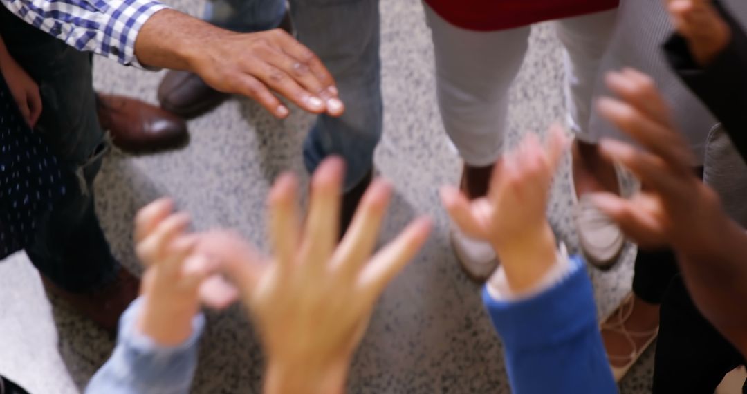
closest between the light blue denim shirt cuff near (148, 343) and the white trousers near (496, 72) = the light blue denim shirt cuff
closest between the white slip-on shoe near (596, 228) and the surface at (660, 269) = the surface at (660, 269)
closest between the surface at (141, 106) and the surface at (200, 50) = the surface at (200, 50)
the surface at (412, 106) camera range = 2.52 meters
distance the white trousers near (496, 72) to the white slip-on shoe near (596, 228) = 0.48 meters
